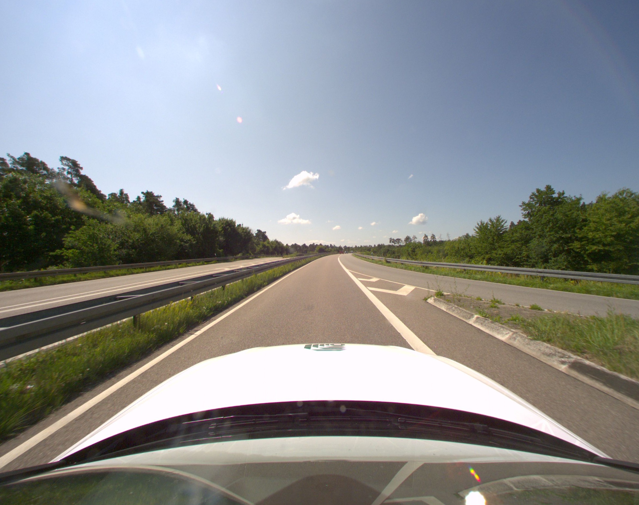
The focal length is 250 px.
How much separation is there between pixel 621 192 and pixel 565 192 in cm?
741

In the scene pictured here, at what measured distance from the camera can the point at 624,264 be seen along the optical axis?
1951cm

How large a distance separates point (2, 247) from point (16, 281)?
659 inches

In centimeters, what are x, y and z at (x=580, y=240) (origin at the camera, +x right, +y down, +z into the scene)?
(2347, -106, 2228)

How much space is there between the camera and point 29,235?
22.2m

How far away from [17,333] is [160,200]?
8305 centimetres

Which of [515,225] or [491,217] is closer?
[515,225]

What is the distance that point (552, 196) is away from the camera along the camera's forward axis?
26.7m

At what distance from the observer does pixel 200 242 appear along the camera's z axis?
125 feet

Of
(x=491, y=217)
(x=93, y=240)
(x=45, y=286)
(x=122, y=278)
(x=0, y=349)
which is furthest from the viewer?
(x=491, y=217)

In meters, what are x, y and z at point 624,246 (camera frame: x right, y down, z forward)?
(24.06, -0.45, 19.54)

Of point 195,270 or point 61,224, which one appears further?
point 61,224

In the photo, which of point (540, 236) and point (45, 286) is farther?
point (540, 236)

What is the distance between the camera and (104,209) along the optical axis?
111 ft

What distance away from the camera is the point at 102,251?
20.8 metres

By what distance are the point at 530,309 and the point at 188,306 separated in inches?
291

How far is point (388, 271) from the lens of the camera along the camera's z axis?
59.9ft

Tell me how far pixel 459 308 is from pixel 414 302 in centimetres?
135

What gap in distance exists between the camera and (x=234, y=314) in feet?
19.8

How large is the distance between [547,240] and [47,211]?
4946 cm

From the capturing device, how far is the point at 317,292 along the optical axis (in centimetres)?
905

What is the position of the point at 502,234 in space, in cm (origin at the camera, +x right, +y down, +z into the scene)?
(2554, -249, 3462)

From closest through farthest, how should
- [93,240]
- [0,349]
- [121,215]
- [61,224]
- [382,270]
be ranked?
[0,349], [382,270], [93,240], [61,224], [121,215]
